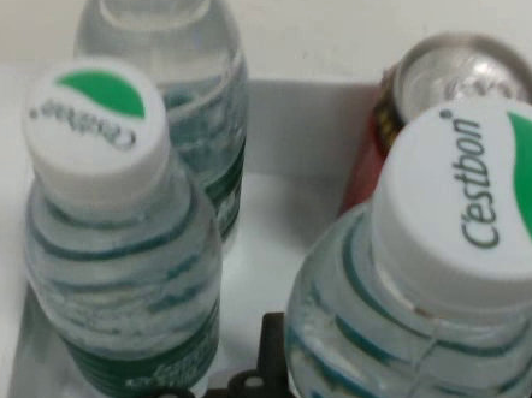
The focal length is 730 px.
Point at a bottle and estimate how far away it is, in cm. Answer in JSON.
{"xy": [123, 239], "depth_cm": 18.7}
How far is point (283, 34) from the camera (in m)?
0.42
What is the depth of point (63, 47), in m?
0.41
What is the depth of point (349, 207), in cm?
33.7
